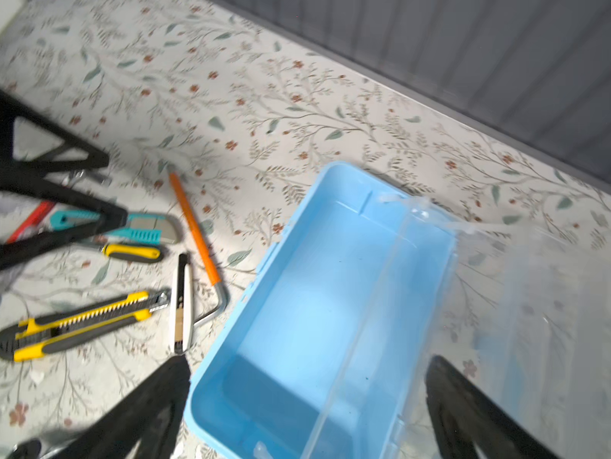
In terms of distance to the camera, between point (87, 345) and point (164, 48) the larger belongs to point (164, 48).
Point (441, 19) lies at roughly 36 centimeters from the camera.
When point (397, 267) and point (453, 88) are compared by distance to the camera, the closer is point (397, 267).
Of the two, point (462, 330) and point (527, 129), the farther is point (527, 129).
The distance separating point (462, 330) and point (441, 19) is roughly 40 centimeters.
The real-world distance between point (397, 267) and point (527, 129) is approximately 33 centimeters.
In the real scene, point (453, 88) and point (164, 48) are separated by 50 centimeters, point to point.
